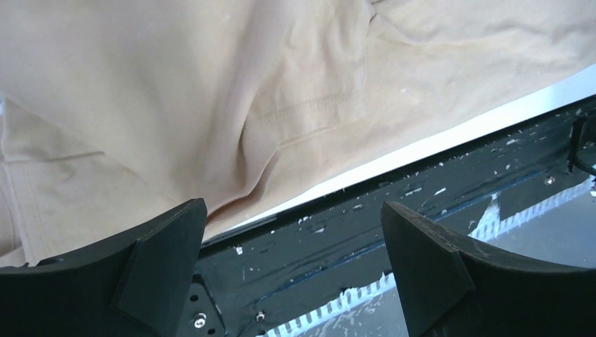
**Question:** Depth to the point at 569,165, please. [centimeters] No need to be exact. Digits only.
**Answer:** 35

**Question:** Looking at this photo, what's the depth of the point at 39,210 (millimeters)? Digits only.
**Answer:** 177

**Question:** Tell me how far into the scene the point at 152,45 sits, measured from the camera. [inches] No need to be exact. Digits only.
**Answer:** 7

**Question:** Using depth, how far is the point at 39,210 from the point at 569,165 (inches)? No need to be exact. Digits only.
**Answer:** 20

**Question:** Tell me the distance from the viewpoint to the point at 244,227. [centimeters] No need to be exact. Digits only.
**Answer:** 23

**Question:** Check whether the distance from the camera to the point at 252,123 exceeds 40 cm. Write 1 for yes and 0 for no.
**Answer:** 0

